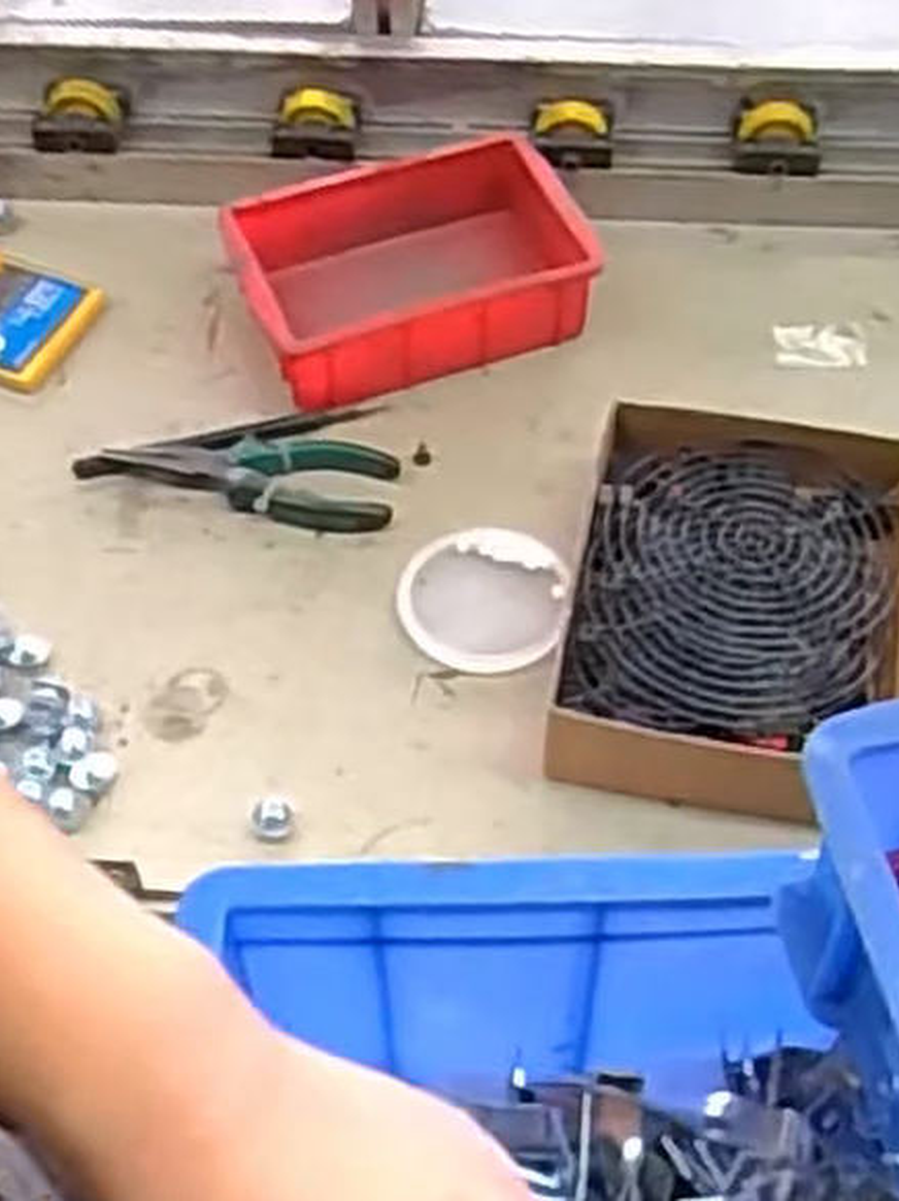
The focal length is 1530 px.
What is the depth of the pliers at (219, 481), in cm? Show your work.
Opposite edges: (80, 458), (393, 520)
Actual span across the view: about 17.4 cm
Apparent span = sqrt((393 - 80)^2 + (520 - 458)^2) = 319 px
Depth = focal length * actual span / apparent span = 1530 * 17.4 / 319 = 83.5 cm
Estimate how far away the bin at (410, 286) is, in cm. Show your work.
Opposite edges: (252, 313), (588, 217)
Actual span across the view: about 20.7 cm
Apparent span = sqrt((588 - 252)^2 + (313 - 217)^2) = 349 px
Depth = focal length * actual span / apparent span = 1530 * 20.7 / 349 = 90.7 cm
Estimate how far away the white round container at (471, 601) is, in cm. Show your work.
Opposite edges: (393, 601), (569, 601)
Actual span across the view: about 9.1 cm
Apparent span = 569 - 393 = 176 px
Depth = focal length * actual span / apparent span = 1530 * 9.1 / 176 = 79.1 cm
